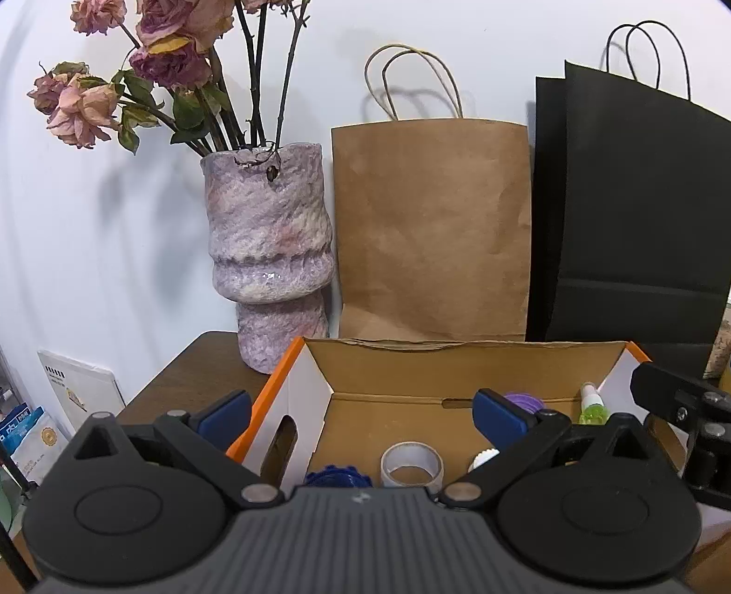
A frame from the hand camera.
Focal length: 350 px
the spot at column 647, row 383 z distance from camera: 104 millimeters
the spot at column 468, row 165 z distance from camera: 306 millimeters
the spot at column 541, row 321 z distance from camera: 312 millimeters
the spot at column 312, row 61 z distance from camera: 340 millimeters
